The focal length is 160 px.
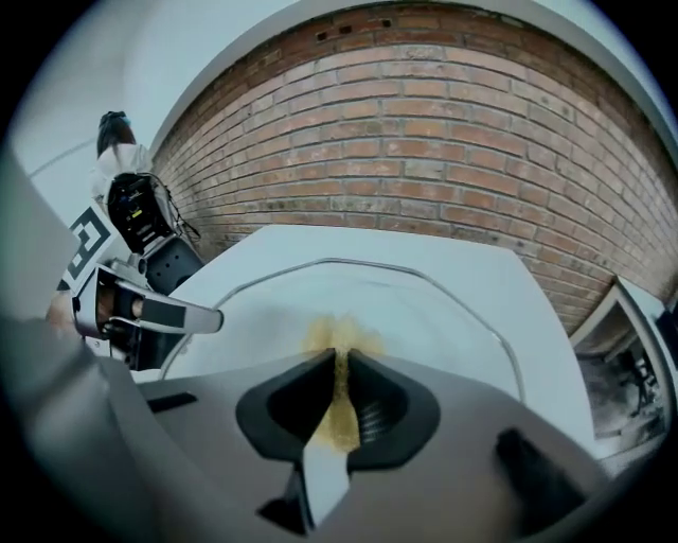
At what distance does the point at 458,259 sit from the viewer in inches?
12.38

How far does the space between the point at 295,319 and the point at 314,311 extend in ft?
0.103

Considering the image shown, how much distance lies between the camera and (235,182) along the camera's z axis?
2.185ft

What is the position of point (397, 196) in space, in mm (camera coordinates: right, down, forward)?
(182, -238, 467)

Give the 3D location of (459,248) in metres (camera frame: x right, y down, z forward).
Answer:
(0.298, -0.057, 0.346)

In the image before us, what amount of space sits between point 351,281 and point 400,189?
36.2 cm

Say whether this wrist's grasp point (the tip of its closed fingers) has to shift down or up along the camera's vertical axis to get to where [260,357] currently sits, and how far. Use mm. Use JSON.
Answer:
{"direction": "down", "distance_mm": 61}

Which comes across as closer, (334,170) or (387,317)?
(387,317)

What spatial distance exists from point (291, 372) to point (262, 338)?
0.534 ft

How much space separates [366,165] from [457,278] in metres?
0.413

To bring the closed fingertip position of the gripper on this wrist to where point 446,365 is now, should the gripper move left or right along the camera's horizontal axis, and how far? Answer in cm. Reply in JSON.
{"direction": "right", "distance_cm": 13.4}

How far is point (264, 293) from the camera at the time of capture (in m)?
0.277

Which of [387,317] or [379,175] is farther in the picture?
[379,175]

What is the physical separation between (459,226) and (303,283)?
50.8cm

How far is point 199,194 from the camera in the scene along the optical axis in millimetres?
824

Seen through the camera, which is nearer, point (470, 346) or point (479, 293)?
point (470, 346)

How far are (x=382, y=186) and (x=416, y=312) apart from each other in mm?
412

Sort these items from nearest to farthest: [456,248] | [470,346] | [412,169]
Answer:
[470,346] < [456,248] < [412,169]

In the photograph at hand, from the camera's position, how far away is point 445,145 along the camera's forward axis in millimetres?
328

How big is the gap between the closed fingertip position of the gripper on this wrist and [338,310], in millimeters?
131

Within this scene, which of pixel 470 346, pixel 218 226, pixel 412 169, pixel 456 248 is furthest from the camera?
pixel 218 226

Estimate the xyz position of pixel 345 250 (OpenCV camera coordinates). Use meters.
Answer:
(0.012, -0.049, 0.375)

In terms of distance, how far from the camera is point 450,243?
368 millimetres

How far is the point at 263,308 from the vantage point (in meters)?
0.249

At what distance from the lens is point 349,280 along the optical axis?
28.9cm

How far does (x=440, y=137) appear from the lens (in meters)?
0.319

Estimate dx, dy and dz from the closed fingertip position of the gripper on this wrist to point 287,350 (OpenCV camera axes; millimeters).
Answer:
(-62, 50, 84)
